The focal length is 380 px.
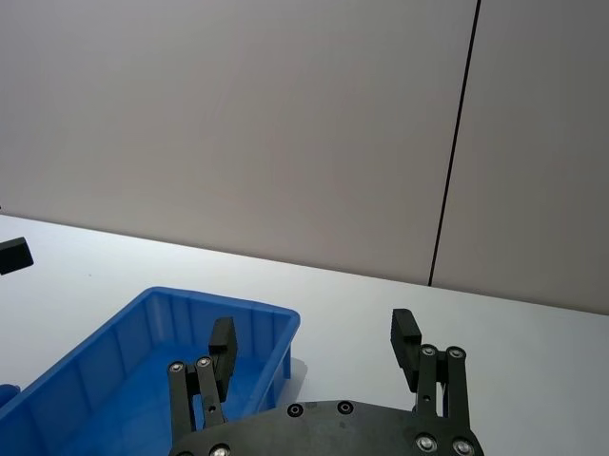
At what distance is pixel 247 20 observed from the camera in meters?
0.51

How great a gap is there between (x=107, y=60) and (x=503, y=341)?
2.285 ft

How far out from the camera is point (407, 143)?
0.51 meters

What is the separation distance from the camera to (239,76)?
1.764 feet

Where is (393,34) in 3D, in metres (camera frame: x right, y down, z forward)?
(0.112, -0.242, 0.464)

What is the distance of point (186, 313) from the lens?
16.23 inches

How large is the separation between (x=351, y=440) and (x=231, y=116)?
53.3cm

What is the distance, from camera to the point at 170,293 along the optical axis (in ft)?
1.35

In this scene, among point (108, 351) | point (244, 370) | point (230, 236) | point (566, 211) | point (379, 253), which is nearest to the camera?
point (108, 351)

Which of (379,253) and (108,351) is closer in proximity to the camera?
(108,351)

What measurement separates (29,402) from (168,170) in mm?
416

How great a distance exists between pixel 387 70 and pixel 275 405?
41.6 centimetres

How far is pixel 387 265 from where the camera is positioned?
0.58 metres

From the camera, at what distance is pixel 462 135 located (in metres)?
0.48

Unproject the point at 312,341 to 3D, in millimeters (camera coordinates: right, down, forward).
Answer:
(11, 138, 455)

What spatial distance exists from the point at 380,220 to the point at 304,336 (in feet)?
0.69

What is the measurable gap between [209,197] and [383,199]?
28.4cm

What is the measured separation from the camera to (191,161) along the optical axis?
0.61m

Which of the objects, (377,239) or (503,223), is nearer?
(503,223)

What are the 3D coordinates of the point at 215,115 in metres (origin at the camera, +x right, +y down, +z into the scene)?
(-0.134, -0.172, 0.569)

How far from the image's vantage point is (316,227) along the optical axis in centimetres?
59.5

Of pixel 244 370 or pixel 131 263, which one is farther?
pixel 131 263

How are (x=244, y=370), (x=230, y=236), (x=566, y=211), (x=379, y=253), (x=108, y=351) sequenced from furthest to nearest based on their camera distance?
(x=230, y=236), (x=379, y=253), (x=566, y=211), (x=244, y=370), (x=108, y=351)
